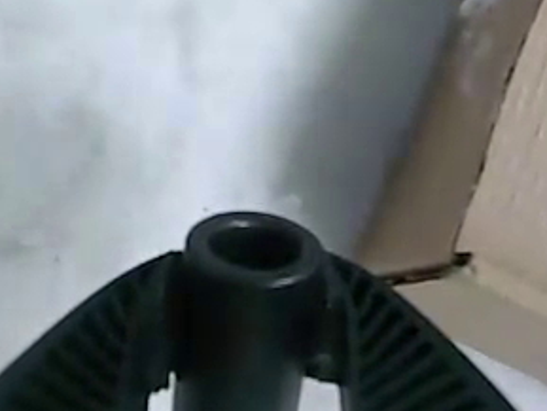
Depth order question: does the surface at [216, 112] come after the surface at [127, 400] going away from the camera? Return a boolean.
true

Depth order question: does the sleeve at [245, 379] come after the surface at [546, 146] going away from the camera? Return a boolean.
false

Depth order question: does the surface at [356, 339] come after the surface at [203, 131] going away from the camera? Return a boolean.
false

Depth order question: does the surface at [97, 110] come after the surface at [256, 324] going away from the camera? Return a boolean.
true

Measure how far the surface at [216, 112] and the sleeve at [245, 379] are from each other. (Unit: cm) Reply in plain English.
Somewhere around 7.8 centimetres.

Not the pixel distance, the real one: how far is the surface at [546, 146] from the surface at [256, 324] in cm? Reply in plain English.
roughly 10.5 centimetres

